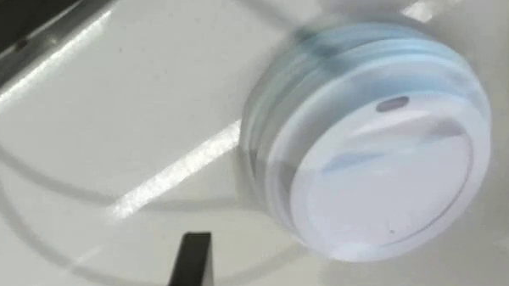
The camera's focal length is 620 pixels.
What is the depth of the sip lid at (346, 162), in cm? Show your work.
Actual size ~ 8.4 cm
Edge pixels: (289, 229), (446, 47)
Apparent size = sqrt((446 - 289)**2 + (229 - 47)**2) = 240 px
Distance = focal length * actual size / apparent size = 620 * 8.4 / 240 = 21.7 cm
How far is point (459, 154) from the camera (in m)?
0.22
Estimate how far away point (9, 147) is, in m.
0.23
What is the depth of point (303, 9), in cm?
20.8
